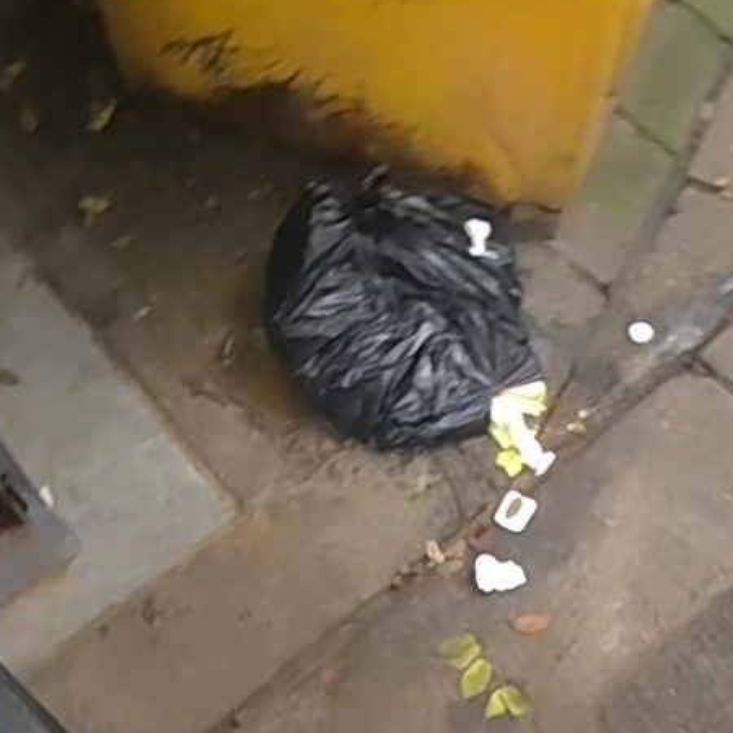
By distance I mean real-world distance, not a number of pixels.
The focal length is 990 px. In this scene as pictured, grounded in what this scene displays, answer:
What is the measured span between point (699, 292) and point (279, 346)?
27.23 inches

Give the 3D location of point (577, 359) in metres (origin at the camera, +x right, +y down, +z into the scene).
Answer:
(0.320, -0.011, 1.501)

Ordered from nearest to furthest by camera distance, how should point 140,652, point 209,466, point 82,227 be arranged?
point 140,652 → point 209,466 → point 82,227

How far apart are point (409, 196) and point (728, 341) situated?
550 millimetres

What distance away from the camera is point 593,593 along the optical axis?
4.302 feet

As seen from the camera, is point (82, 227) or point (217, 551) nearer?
point (217, 551)

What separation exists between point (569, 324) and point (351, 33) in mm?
534

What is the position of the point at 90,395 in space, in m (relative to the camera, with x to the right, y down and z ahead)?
(-0.396, 0.041, 1.437)

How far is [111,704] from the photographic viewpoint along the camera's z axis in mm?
1217

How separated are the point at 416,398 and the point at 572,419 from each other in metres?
0.28

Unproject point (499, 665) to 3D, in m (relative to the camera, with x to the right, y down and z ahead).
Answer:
(0.170, 0.382, 1.260)

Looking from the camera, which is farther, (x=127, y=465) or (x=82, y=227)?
(x=82, y=227)

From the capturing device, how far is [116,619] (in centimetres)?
126.3

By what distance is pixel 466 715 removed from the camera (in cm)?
122.9

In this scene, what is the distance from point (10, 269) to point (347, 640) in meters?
0.79

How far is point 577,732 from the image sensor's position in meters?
1.21

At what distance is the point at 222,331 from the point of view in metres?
1.57

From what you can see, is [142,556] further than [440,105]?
No

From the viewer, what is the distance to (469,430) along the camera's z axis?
1.37m

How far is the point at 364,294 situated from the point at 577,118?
38.7 cm

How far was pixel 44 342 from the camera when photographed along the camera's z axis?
1515 mm

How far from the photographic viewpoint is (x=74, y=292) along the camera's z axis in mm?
1545

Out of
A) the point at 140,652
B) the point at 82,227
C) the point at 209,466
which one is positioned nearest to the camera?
the point at 140,652
